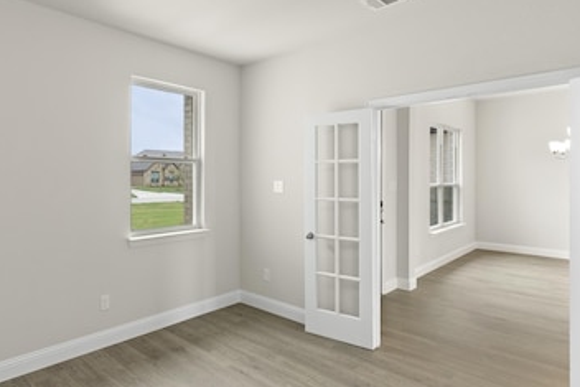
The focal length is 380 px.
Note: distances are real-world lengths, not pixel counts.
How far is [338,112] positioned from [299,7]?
97cm

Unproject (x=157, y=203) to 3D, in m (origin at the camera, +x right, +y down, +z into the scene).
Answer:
(-1.36, 0.09, 3.60)

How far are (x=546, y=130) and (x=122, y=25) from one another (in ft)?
25.1

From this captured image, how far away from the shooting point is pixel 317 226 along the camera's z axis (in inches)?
146

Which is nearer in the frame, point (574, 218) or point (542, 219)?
point (574, 218)

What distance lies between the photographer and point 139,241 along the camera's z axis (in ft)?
10.7

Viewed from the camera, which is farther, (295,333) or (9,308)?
(295,333)

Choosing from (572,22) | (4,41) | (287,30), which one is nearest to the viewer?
(4,41)

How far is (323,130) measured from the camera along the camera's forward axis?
12.0ft

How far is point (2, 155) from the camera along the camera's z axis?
2.33m

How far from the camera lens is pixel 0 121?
2.32m

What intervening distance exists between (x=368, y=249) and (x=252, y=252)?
1.39m

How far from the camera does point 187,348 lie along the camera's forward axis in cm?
313

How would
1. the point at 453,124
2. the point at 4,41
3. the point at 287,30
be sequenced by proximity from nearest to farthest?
the point at 4,41 < the point at 287,30 < the point at 453,124

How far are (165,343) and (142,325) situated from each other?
300 millimetres

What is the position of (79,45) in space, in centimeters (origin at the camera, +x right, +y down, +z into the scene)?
(-171, -120, 277)

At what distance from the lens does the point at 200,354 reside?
3046mm

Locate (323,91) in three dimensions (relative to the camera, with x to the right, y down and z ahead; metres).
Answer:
(0.25, -0.98, 3.74)

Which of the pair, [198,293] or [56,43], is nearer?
[56,43]

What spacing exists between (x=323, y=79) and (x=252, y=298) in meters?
2.43

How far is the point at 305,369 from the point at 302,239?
1.29 metres

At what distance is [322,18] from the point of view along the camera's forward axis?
320 cm

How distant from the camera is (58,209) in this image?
268 cm
